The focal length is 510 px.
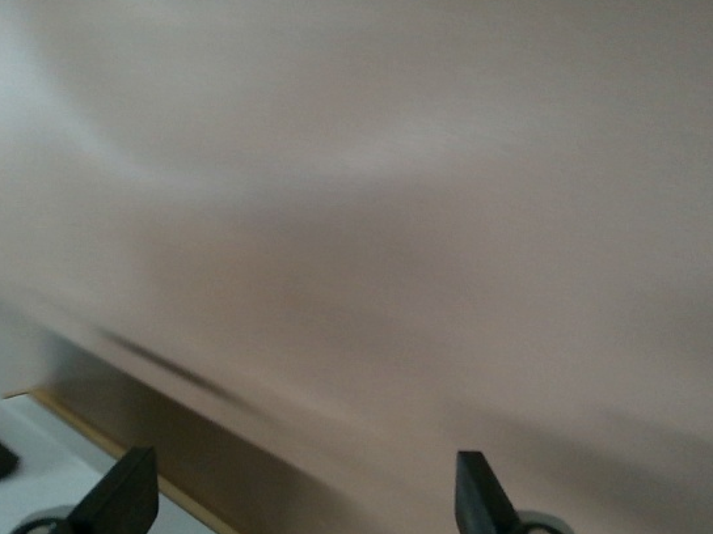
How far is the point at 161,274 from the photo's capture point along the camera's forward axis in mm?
402

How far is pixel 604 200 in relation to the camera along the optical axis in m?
0.232

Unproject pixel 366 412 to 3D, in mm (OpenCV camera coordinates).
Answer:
(6, 90, 311)

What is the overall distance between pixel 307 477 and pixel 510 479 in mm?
140

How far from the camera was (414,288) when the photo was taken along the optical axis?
285mm

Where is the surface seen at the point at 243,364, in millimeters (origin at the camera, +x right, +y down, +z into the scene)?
(-82, 71, 363)

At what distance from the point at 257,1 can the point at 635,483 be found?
13.61 inches

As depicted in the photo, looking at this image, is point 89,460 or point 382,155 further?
point 89,460

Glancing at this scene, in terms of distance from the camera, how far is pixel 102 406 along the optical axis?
468mm

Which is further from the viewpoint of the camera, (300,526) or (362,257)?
(300,526)

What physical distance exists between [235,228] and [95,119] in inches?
7.42

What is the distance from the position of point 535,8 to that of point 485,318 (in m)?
0.151

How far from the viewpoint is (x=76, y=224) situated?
0.461m

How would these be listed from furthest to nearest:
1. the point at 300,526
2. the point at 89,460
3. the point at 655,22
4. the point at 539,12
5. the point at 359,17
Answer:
the point at 89,460
the point at 300,526
the point at 359,17
the point at 539,12
the point at 655,22

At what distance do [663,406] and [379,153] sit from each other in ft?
0.617

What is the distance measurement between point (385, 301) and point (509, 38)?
0.150 metres

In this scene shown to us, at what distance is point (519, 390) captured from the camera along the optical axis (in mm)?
260

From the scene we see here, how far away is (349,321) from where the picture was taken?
0.311 meters

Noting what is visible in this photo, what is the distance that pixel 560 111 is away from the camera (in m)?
0.238

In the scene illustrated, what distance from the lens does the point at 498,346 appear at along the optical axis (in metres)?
0.263

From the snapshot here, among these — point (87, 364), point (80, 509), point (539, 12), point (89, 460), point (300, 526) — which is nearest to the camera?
point (80, 509)

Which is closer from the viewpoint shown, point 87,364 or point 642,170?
point 642,170

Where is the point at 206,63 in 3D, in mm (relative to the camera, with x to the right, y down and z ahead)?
(-105, -143, 354)
